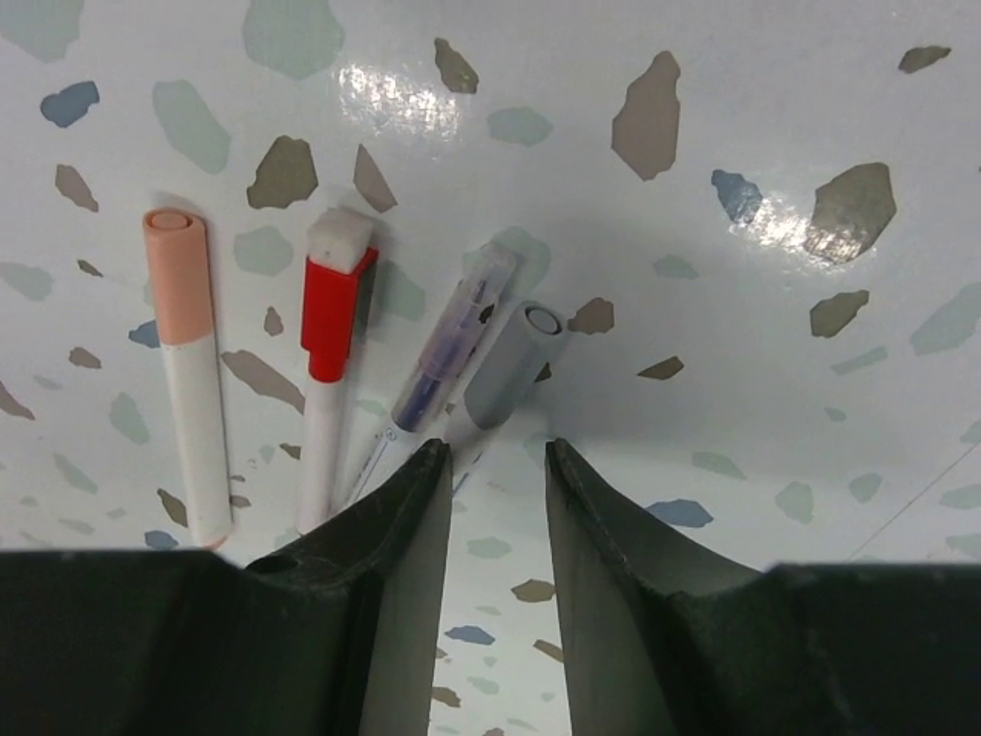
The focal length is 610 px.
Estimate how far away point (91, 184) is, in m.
0.134
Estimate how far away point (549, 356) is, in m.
0.140
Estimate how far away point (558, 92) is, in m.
0.106
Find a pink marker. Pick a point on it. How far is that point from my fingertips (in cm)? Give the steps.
Where the fingertips would meet: pixel (496, 450), depth ≈ 14.9 cm
Pink marker: pixel (175, 236), depth ≈ 12.9 cm
Ahead = object depth − fingertip depth = 12.9 − 14.9 = -2.0 cm
Right of the fingertips ≈ -6.9 cm
Down from the fingertips ≈ -4.8 cm
Straight-line distance = √(ahead² + right² + down²) = √((-2.0)² + (-6.9)² + (-4.8)²) = 8.6 cm
